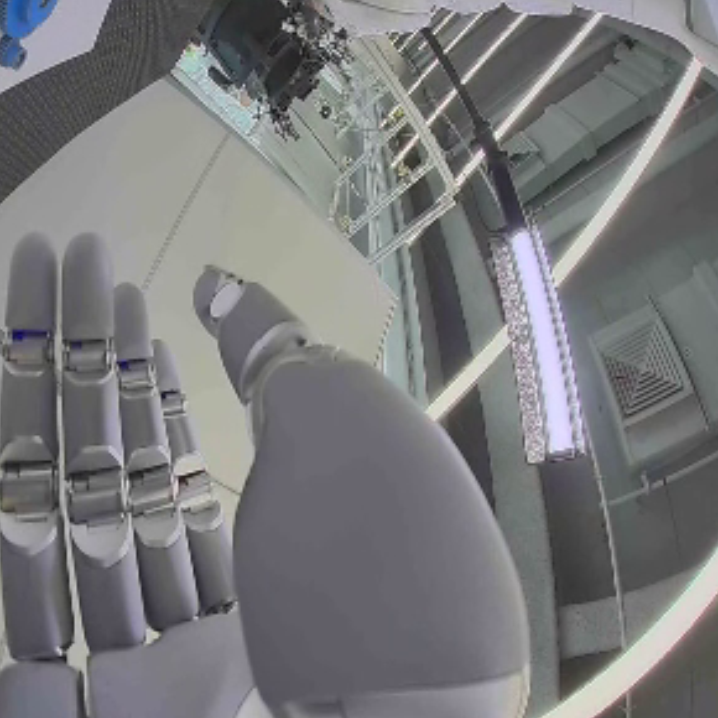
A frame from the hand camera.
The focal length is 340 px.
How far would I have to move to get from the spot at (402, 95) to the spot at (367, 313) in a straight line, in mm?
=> roughly 863 mm
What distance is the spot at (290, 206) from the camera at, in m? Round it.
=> roughly 1.51 m
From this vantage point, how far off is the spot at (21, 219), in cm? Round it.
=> roughly 81 cm
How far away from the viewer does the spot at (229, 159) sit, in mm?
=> roughly 1327 mm
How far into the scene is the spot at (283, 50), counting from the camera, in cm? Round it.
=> roughly 164 cm
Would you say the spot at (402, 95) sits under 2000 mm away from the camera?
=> yes
